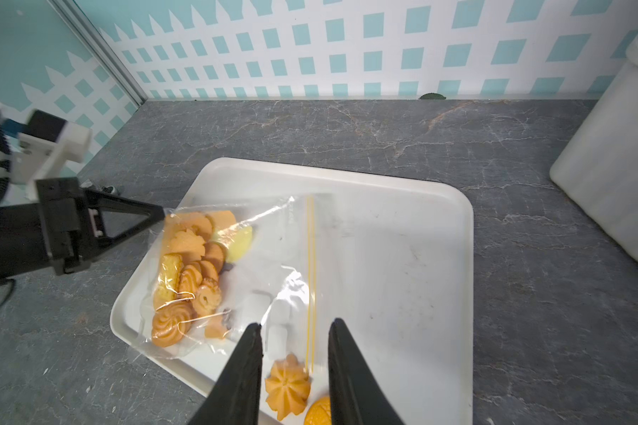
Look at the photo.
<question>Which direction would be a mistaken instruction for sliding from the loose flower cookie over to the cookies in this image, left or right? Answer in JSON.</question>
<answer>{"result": "right"}</answer>
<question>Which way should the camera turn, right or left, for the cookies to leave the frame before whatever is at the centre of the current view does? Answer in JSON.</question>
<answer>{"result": "right"}</answer>
